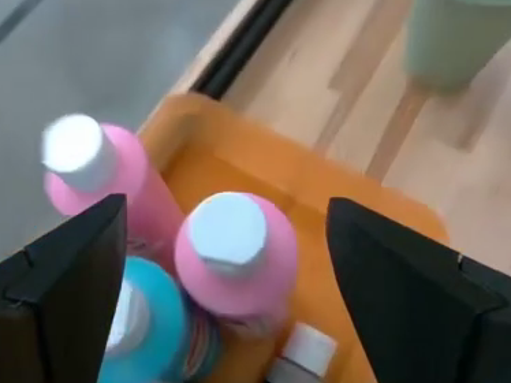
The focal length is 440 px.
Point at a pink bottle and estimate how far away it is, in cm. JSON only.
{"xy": [237, 261], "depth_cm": 14.6}
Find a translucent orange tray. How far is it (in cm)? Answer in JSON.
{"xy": [216, 152], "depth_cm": 34.3}
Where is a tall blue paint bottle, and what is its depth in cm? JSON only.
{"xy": [164, 337], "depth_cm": 16.2}
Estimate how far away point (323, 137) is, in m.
0.338
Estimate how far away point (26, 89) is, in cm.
155.1
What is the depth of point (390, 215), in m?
0.257
